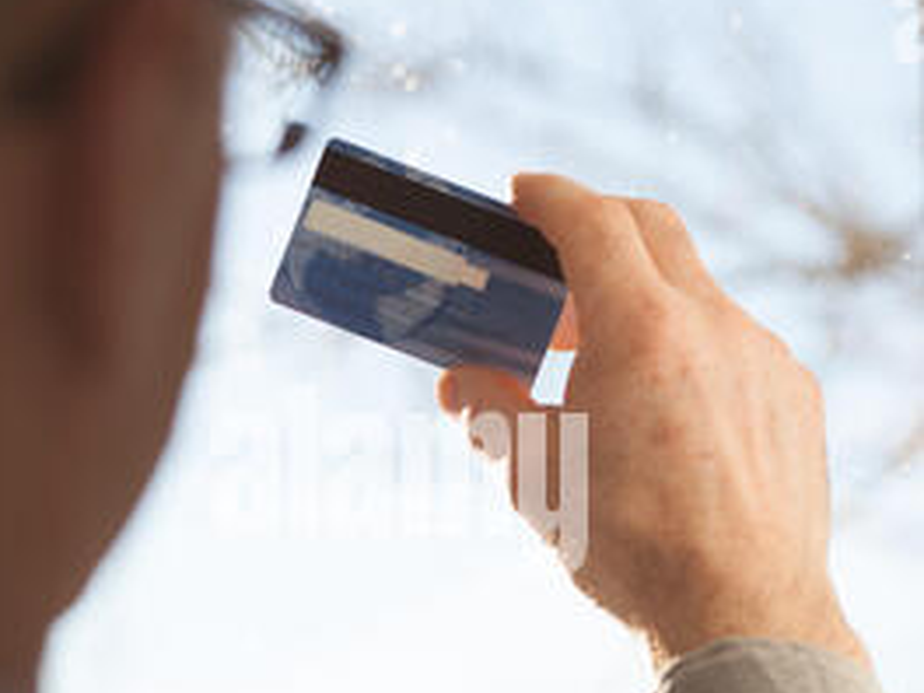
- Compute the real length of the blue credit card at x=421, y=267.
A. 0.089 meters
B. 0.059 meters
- A
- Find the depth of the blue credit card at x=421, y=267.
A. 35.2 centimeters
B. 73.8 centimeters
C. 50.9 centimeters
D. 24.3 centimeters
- B
